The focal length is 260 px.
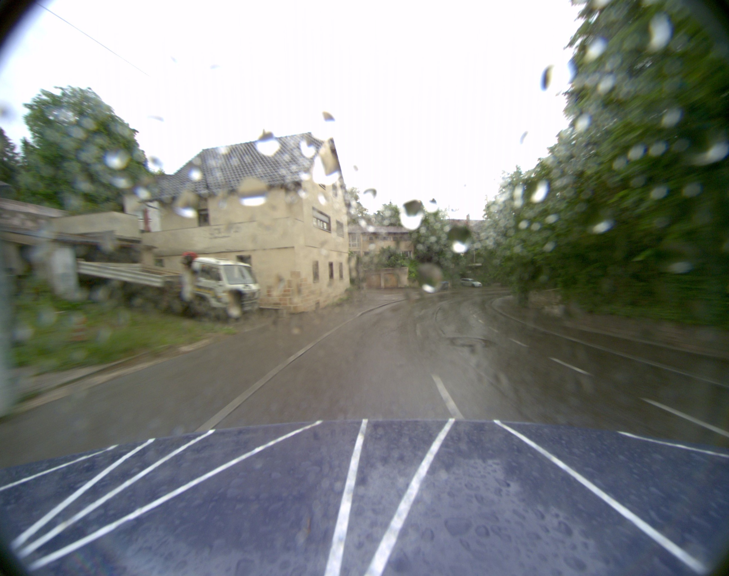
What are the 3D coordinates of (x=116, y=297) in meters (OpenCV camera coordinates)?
(-9.18, 0.25, 9.40)

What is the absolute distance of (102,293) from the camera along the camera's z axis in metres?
9.94

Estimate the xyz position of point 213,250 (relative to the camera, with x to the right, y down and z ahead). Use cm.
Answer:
(-786, -206, 1317)

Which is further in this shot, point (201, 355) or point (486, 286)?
point (486, 286)

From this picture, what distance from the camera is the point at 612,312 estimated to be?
24.3 ft

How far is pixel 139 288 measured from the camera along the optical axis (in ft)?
32.3

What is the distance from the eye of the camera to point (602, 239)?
21.7ft

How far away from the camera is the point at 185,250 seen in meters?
13.5

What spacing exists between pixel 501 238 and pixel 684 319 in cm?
1186

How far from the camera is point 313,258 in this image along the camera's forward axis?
1449 centimetres

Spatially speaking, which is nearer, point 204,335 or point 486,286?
point 204,335

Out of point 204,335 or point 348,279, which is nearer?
point 204,335

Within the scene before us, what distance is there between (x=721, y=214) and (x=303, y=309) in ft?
42.4

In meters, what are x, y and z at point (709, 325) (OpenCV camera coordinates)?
(6.86, 0.69, 5.11)

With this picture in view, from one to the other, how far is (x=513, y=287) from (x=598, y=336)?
33.9 ft

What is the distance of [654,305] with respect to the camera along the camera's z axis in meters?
6.31

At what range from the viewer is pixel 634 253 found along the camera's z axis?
22.0 ft

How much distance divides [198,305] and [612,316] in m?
13.3

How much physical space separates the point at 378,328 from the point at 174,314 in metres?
8.12

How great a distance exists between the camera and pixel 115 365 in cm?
498

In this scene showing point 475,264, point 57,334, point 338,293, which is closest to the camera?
point 57,334

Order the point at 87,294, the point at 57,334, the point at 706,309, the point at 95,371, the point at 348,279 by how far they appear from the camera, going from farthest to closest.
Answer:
1. the point at 348,279
2. the point at 87,294
3. the point at 57,334
4. the point at 706,309
5. the point at 95,371

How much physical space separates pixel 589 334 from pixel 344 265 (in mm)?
15534
